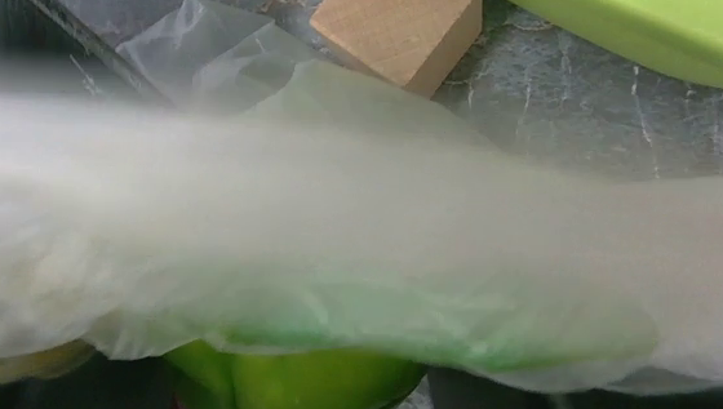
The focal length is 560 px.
Is it the case that the spot at pixel x=14, y=370 lies farther from the camera than the spot at pixel x=683, y=271? Write 1 for yes and 0 for no.
Answer:
0
What's the depth to the spot at pixel x=666, y=187?
Answer:
14.6 cm
What is the distance between the camera and the spot at pixel x=400, y=4?
Answer:
13.1 cm
Depth of the spot at pixel x=385, y=76 from the viewer?
Answer:
13.1 cm
